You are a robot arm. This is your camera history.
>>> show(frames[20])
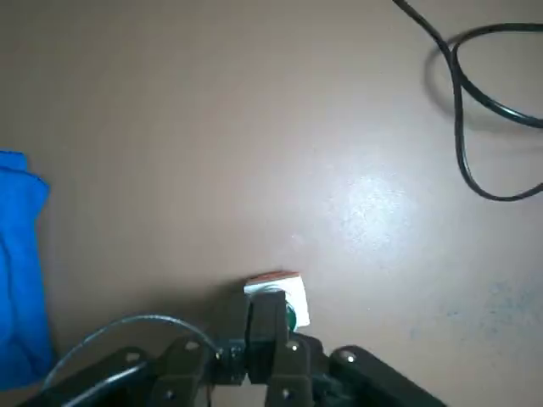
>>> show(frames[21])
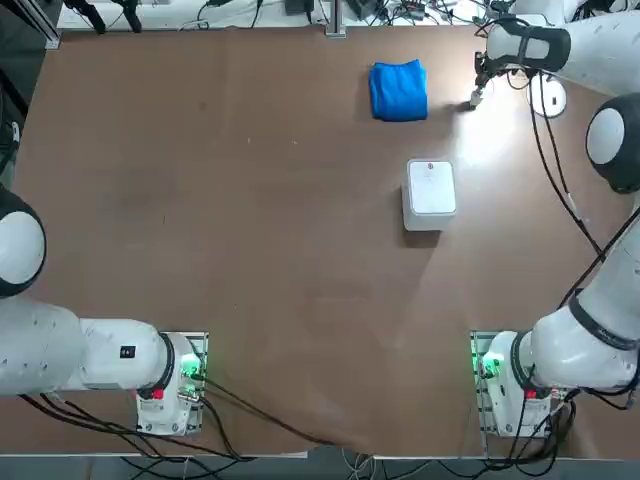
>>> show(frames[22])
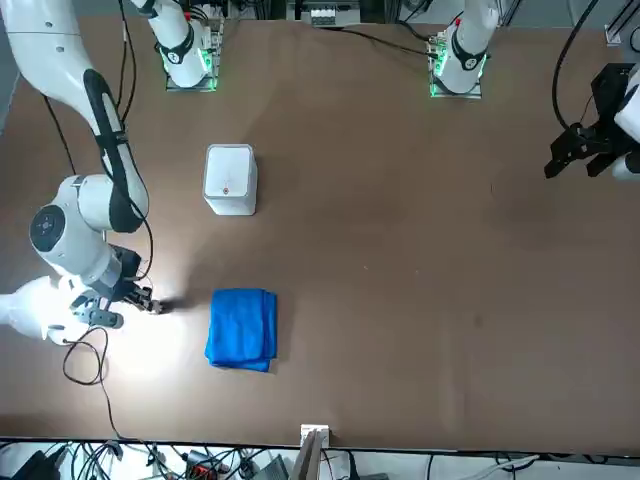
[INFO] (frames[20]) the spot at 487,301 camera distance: 0.24 meters
